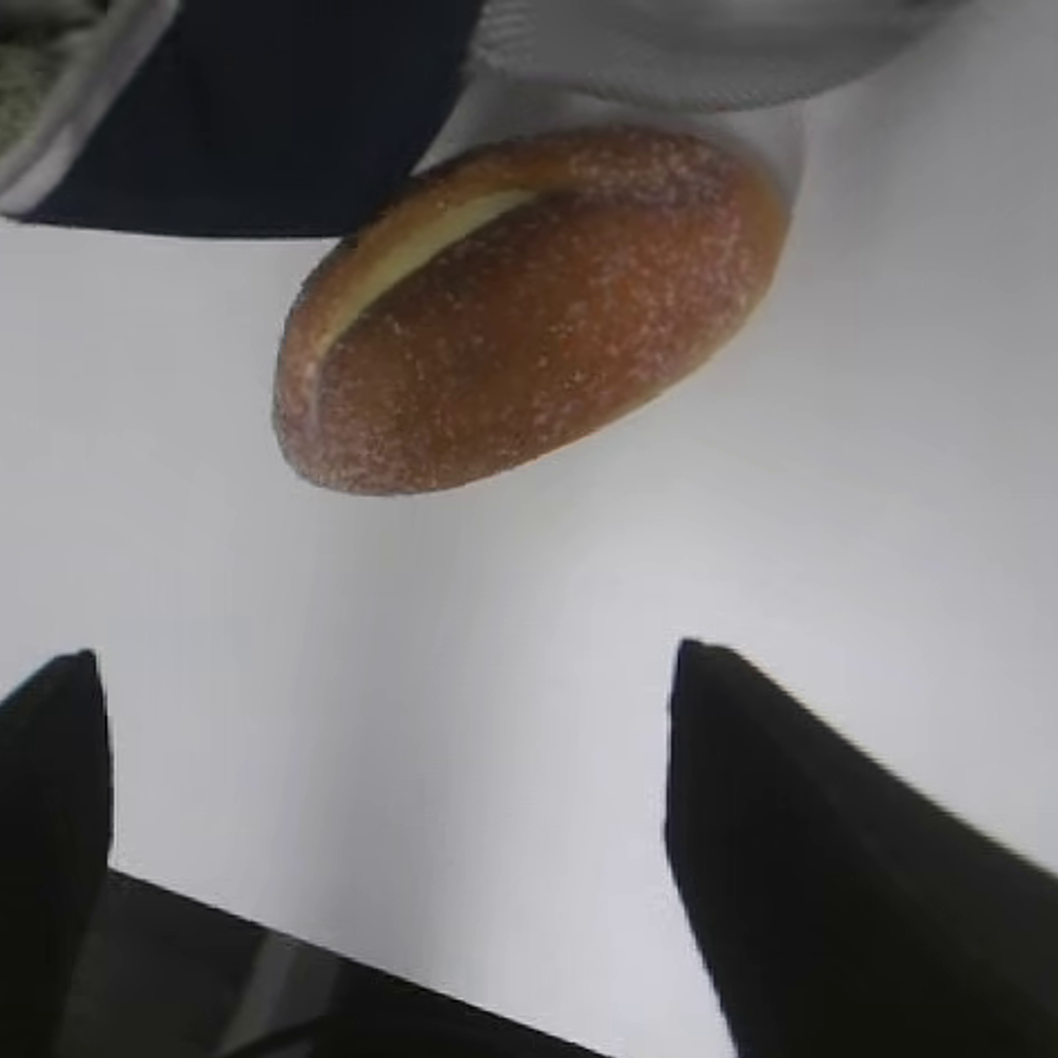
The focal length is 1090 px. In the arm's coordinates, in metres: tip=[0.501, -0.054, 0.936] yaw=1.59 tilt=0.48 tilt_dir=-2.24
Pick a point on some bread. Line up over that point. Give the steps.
Bread: at (551, 278)
Where the gripper would land: (613, 524)
Offset right in the picture: about -0.003 m
Offset up in the picture: about 0.054 m
Picture right, in the arm's axes = (cos(yaw), sin(yaw)) = (cos(1.59), sin(1.59)) = (-0.019, 1.000)
Picture up, in the arm's axes = (-sin(yaw), cos(yaw)) = (-1.000, -0.019)
Move = offset right * picture right + offset up * picture up = -0.003 * (-0.019, 1.000) + 0.054 * (-1.000, -0.019) = (-0.054, -0.004) m
New position = tip + move = (0.501, -0.054) + (-0.054, -0.004) = (0.447, -0.058) m
Length of the move = sqrt((-0.054)^2 + (-0.004)^2) = 0.054 m
Lined up before the move (within 0.02 m)? 0.054 >= 0.02, so no
